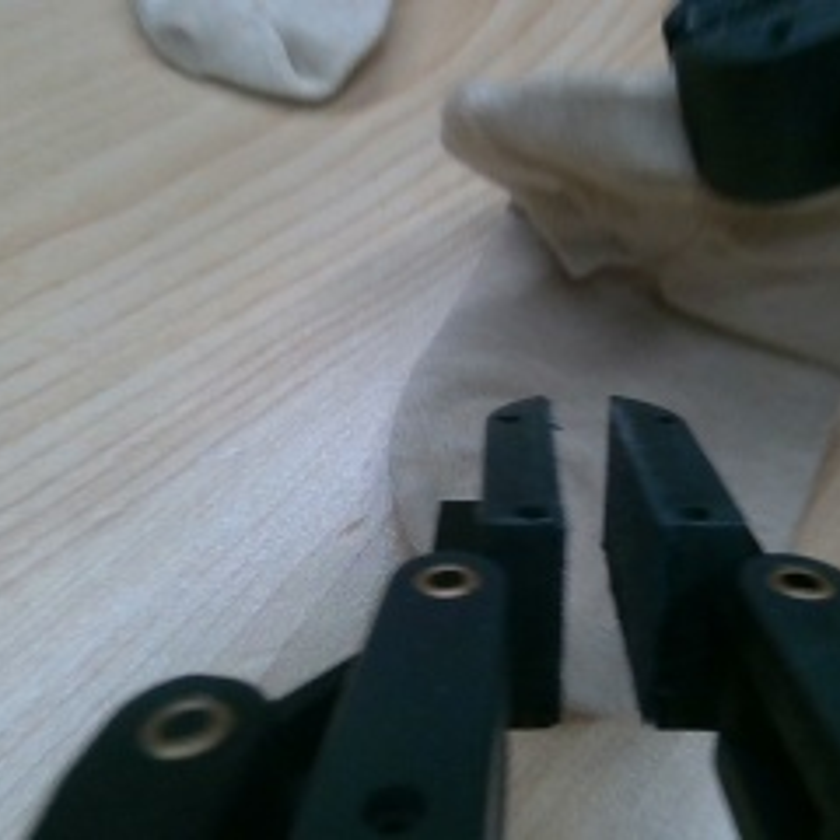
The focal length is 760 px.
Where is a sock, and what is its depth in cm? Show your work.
Pixel: (285, 47)
Opposite edges: (159, 50), (369, 50)
Apparent span = 369 - 159 = 210 px
Actual span ≈ 5.7 cm
Distance from the camera = focal length × actual span / apparent span = 760 × 5.7 / 210 = 20.6 cm
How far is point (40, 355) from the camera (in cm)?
15.2
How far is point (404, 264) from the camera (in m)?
0.17
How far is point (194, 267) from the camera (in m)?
0.17
